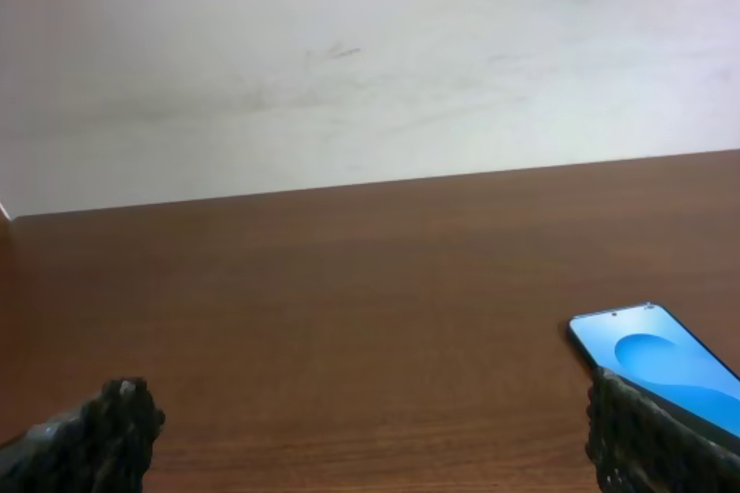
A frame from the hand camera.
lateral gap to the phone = Right by 17.7 cm
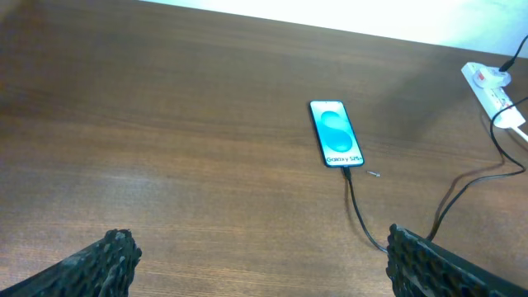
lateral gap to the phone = Right by 14.0 cm
